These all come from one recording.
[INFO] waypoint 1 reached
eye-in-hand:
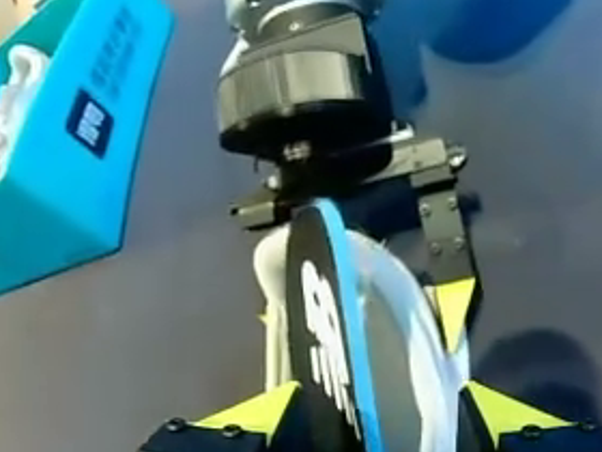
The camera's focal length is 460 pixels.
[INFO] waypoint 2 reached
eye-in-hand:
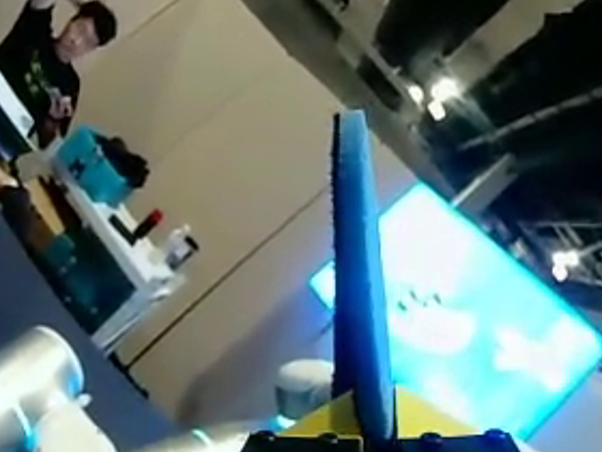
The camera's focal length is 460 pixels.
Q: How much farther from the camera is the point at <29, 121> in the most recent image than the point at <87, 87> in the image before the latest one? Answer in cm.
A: 117.7cm
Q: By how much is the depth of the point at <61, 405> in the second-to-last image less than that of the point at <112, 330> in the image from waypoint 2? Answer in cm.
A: 138.5cm
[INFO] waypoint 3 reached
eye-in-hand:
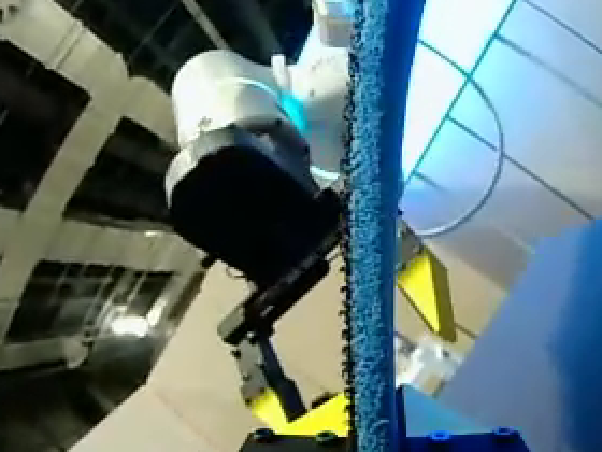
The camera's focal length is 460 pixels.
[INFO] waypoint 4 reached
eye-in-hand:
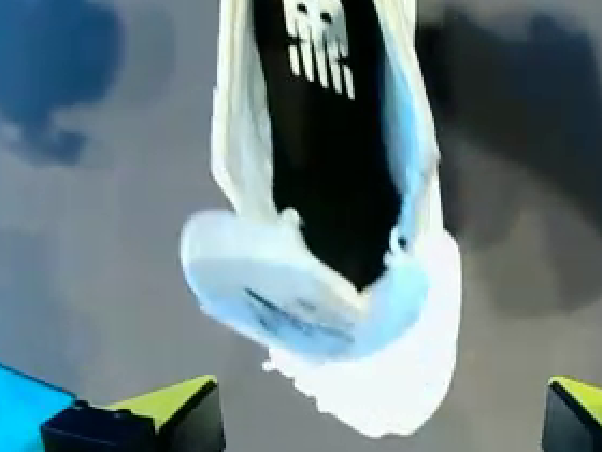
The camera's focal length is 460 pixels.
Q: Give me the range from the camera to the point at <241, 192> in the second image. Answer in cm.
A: 228.6cm
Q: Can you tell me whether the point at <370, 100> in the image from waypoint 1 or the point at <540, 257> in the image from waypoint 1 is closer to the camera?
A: The point at <370, 100> in the image from waypoint 1
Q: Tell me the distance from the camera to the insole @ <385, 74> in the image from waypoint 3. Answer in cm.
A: 6.0cm
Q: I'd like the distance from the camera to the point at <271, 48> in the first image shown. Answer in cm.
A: 20.4cm
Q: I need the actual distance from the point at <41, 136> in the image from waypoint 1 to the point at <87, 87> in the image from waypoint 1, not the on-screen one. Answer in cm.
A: 8.9cm
